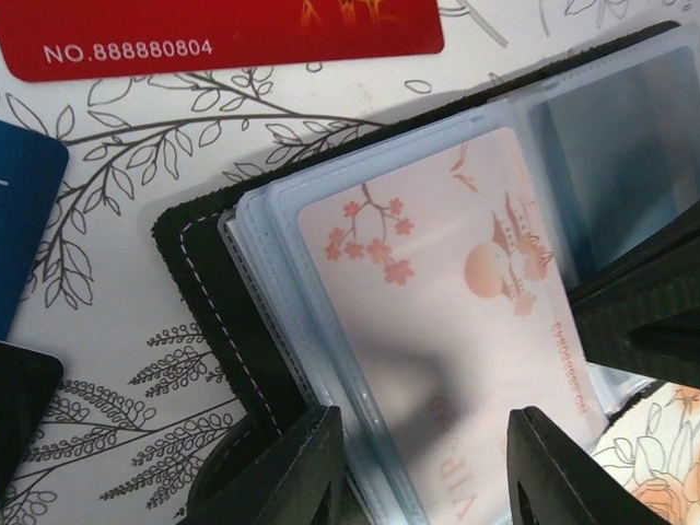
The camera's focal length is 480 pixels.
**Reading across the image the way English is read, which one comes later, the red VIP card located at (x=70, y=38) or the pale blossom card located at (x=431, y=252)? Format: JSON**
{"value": "the pale blossom card"}

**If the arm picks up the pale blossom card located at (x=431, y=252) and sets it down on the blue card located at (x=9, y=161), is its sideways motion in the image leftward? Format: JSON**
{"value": "yes"}

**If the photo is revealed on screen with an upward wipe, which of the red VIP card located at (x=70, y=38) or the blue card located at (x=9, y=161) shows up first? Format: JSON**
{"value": "the blue card"}

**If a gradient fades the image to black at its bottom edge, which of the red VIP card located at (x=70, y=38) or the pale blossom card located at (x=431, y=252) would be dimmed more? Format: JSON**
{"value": "the pale blossom card"}

